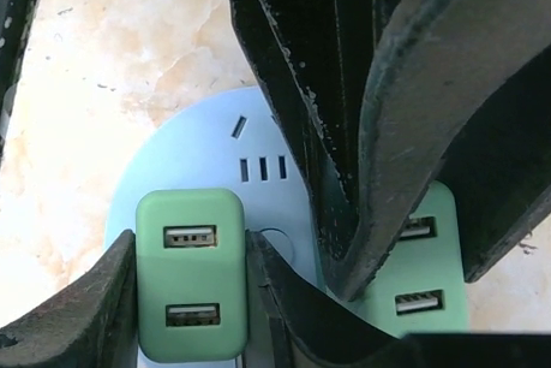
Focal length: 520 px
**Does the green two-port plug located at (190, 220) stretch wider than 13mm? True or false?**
true

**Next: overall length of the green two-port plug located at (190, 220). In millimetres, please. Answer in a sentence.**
It measures roughly 39mm.

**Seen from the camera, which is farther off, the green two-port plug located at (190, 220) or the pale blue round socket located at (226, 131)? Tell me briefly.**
Farther: the pale blue round socket

